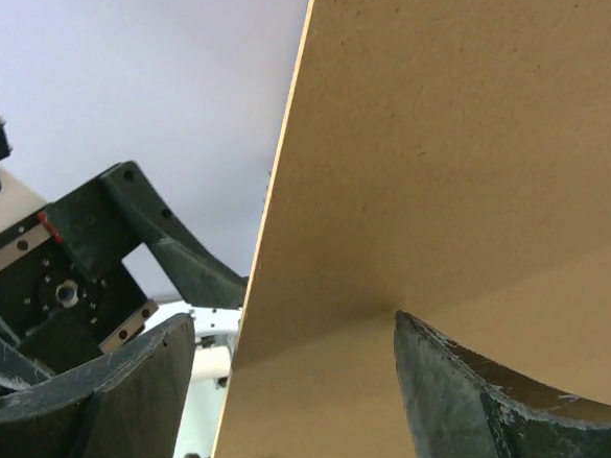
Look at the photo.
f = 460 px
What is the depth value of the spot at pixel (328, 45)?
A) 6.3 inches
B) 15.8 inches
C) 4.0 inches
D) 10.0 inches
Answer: C)
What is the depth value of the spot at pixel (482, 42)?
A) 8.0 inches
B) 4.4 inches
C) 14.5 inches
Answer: B)
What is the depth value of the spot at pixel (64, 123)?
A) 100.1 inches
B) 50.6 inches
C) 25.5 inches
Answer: C)
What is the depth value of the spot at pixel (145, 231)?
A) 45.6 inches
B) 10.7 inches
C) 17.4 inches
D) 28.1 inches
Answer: B)
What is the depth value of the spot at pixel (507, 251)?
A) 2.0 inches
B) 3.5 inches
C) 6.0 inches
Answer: C)
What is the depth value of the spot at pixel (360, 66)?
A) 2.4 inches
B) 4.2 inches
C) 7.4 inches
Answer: B)
